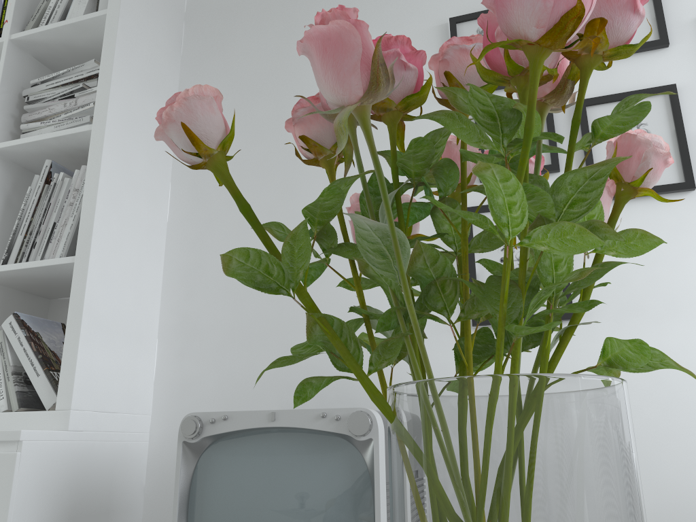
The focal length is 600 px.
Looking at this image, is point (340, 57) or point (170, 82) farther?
point (170, 82)

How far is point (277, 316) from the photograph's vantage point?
1640 mm

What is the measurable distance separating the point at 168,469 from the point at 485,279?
975 mm

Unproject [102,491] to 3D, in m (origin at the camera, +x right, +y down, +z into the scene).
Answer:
(-0.60, 0.56, 1.47)

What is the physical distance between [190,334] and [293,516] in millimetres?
754

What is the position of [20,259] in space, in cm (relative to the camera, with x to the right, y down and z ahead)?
(-90, 0, 166)

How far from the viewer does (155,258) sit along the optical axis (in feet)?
5.80

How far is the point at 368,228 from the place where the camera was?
39 centimetres

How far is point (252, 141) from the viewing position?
1.83 meters

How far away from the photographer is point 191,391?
1660 mm

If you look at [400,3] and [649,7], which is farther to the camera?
[400,3]

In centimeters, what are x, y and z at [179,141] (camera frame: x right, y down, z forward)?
(-12, -9, 44)

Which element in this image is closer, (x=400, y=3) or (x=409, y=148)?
(x=409, y=148)

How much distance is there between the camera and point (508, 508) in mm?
332

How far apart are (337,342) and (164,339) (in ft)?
4.67

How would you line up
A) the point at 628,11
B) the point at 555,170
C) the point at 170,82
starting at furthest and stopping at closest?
the point at 170,82 → the point at 555,170 → the point at 628,11

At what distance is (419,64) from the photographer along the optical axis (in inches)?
18.8

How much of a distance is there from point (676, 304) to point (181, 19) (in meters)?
1.74

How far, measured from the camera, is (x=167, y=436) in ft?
5.39

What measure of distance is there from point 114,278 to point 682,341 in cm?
138

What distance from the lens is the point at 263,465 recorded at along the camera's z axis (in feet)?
3.75

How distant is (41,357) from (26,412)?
0.45 feet

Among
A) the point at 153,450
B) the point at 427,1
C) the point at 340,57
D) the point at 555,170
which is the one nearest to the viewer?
the point at 340,57
